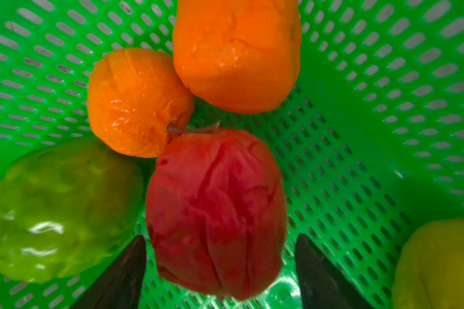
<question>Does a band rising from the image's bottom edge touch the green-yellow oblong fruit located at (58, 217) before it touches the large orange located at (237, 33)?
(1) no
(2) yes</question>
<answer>2</answer>
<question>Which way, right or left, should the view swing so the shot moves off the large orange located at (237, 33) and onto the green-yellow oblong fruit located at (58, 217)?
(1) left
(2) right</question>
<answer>1</answer>
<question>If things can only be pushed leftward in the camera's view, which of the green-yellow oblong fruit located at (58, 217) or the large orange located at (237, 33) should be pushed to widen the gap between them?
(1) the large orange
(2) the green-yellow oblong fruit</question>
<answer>2</answer>
